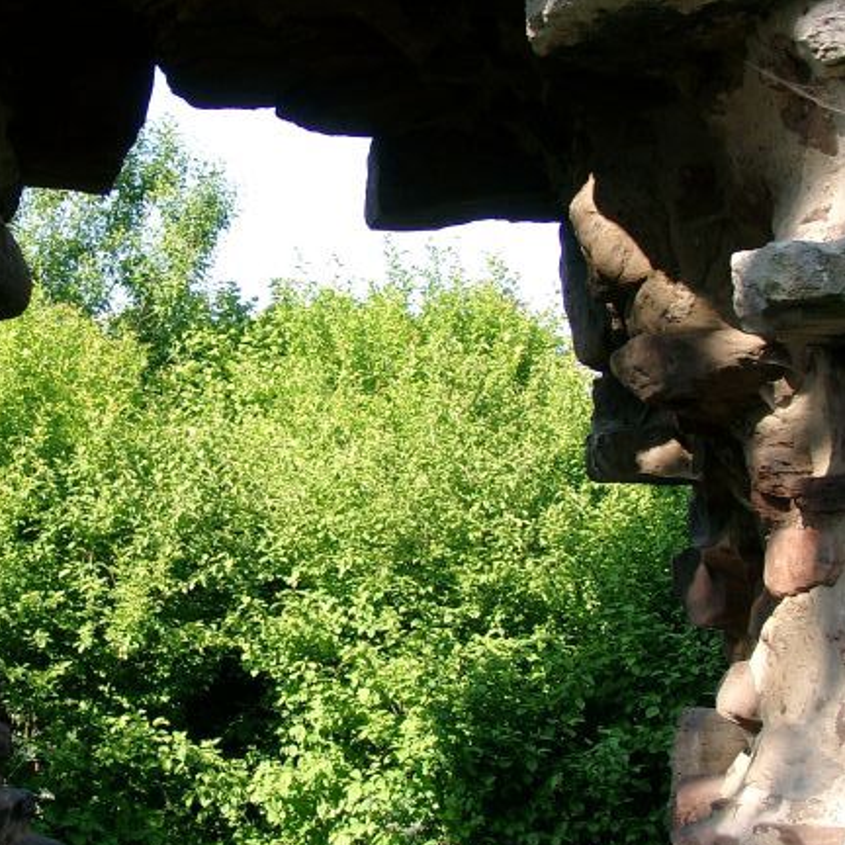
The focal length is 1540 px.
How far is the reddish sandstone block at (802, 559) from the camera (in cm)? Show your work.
Edge pixels: (800, 517), (800, 595)
Actual span ≈ 14.6 cm
Span in the image = 595 - 517 = 78 px
Distance = focal length · actual span / span in the image = 1540 · 14.6 / 78 = 288.3 cm
